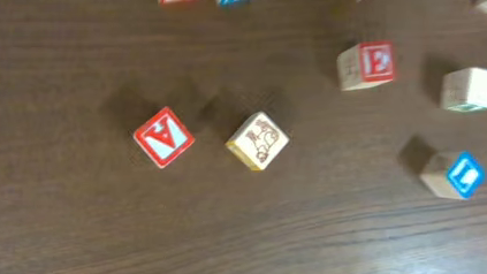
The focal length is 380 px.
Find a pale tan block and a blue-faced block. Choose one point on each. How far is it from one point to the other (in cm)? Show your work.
Pale tan block: at (257, 142), depth ≈ 26.6 cm
Blue-faced block: at (451, 174), depth ≈ 31.1 cm
Difference in the image plane ≈ 16.7 cm
Depth difference = 31.1 - 26.6 = 4.5 cm
Distance = sqrt(difference in the image plane^2 + depth difference^2) = sqrt(16.7^2 + 4.5^2) = 17.3 cm
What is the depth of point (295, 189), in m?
0.309
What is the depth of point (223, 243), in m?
0.297
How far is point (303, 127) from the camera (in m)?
0.308
